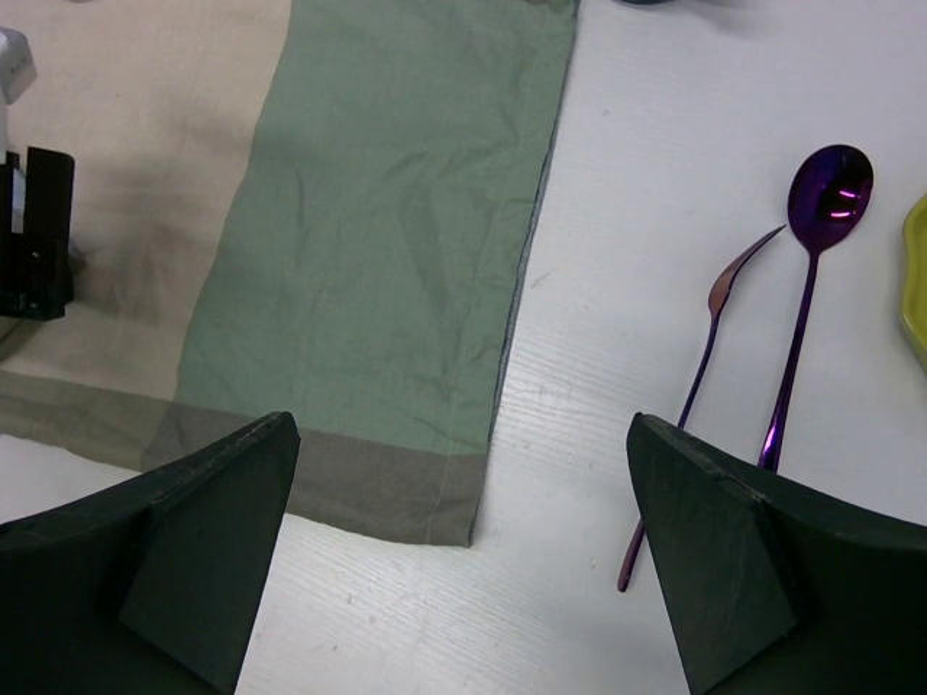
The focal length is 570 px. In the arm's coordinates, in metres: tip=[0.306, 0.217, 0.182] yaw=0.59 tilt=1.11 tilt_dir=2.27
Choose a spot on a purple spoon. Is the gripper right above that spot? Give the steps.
Purple spoon: at (811, 290)
Where the gripper would land: (528, 458)
Offset right in the image ≈ 0.156 m
Offset up in the image ≈ 0.087 m
Image right, in the arm's axes = (cos(yaw), sin(yaw)) = (cos(0.59), sin(0.59)) = (0.831, 0.556)
Image up, in the arm's axes = (-sin(yaw), cos(yaw)) = (-0.556, 0.831)
Move = offset right * image right + offset up * image up = 0.156 * (0.831, 0.556) + 0.087 * (-0.556, 0.831) = (0.081, 0.159) m
Target = tip + move = (0.306, 0.217) + (0.081, 0.159) = (0.387, 0.376) m
Length of the move = sqrt(0.081^2 + 0.159^2) = 0.178 m
Lined up (within 0.02 m)? 0.178 >= 0.02, so no
